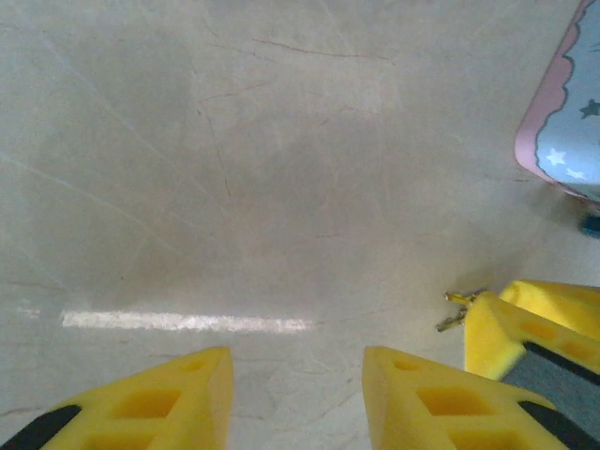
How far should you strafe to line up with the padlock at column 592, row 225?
right: 5.7 inches
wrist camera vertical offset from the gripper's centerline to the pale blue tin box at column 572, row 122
up: 2.0 inches
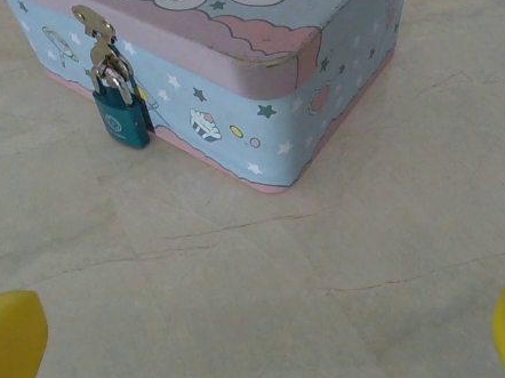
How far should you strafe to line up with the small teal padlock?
left: 2.6 inches
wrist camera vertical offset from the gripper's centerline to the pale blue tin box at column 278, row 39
up: 1.5 inches
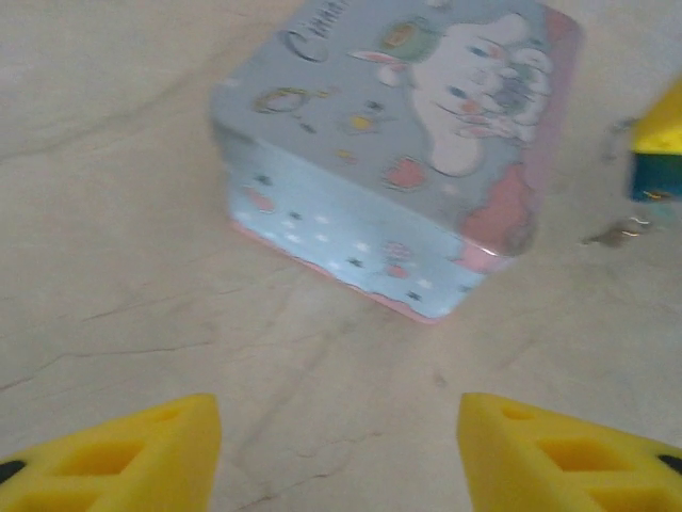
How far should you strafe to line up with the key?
right: 6.9 inches
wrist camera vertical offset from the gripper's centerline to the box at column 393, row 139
up: 1.7 inches
